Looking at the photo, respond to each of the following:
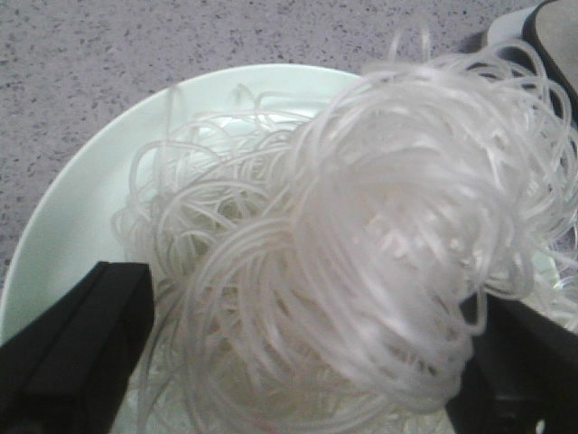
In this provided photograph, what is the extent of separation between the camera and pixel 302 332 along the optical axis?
0.284 feet

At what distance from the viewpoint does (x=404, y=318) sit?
0.082 m

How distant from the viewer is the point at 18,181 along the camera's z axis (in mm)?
163

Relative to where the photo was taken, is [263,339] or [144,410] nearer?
[263,339]

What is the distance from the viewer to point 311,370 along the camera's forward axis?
0.087 m

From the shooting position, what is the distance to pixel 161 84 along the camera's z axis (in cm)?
18.6

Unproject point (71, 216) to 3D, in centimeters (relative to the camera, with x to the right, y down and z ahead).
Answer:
(-7.2, 0.6, 14.7)

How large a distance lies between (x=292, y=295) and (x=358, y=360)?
0.018m

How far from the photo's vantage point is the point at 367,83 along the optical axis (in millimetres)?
119

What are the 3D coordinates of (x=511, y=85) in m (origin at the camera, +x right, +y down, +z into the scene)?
(0.069, -0.035, 0.139)

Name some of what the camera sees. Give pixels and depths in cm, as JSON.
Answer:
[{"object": "vermicelli", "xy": [379, 226], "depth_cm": 9.0}, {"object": "plate", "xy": [81, 199], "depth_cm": 15.0}]

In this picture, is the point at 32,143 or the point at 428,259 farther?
the point at 32,143

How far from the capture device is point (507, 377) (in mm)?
76

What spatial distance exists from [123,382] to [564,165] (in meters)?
0.164

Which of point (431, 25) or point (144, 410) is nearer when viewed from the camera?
point (144, 410)

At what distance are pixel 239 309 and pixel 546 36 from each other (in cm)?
17.0

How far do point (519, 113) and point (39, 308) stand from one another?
0.494 feet

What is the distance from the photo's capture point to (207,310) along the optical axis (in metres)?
0.099
